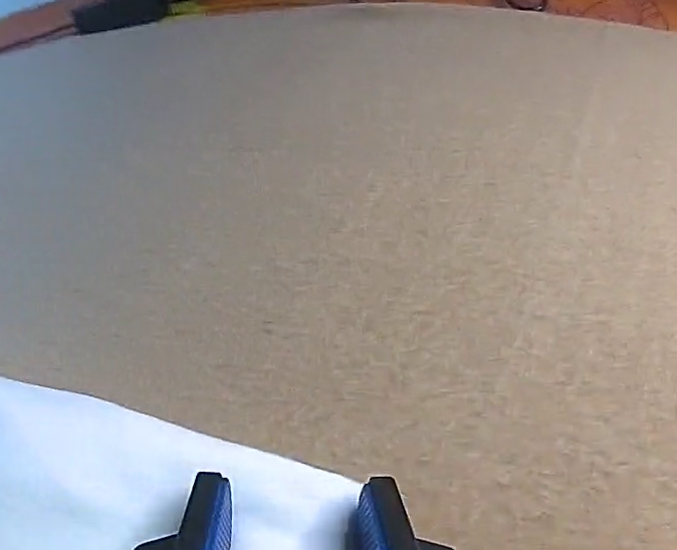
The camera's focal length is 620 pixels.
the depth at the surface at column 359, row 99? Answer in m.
0.239 metres
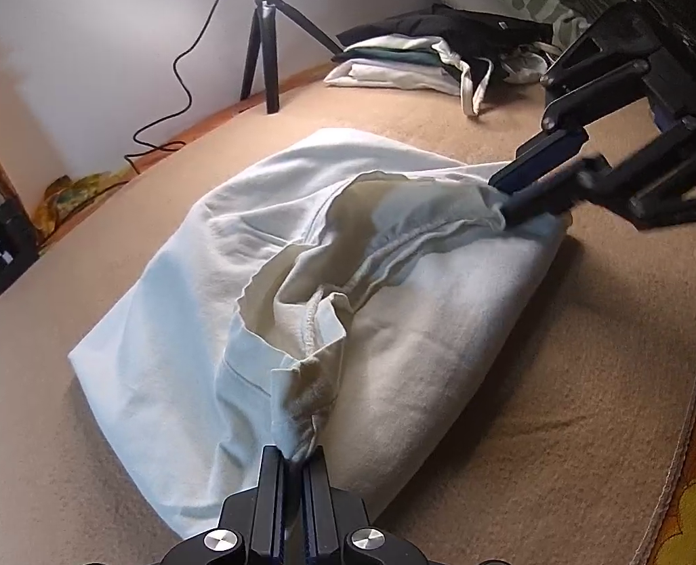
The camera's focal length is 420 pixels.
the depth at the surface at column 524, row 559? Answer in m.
0.101 metres
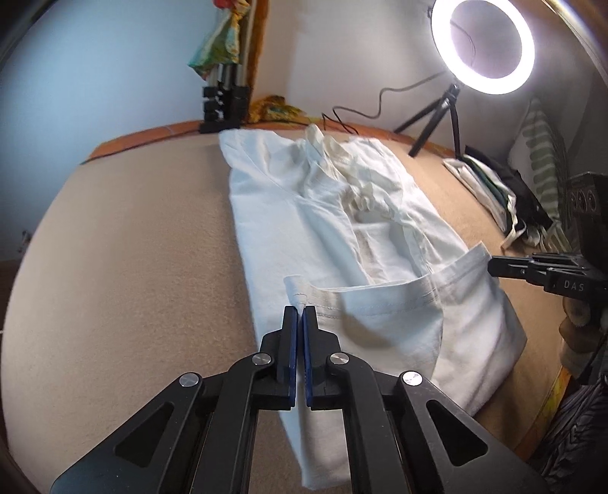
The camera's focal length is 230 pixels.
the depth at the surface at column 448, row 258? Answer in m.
0.192 metres
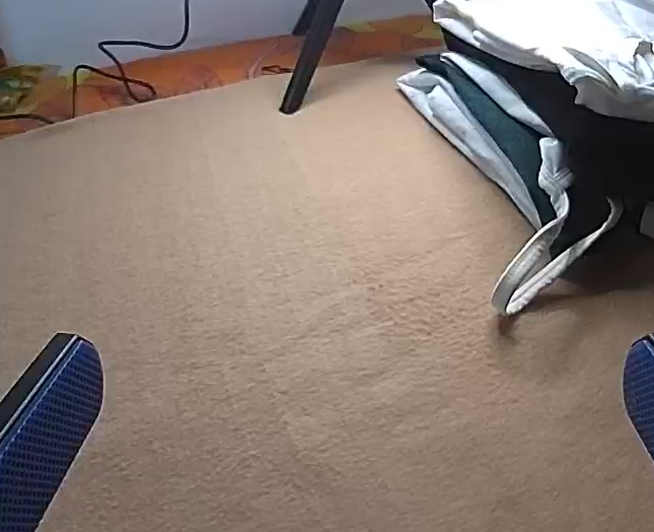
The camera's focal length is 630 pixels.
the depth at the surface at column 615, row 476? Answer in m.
0.240 metres
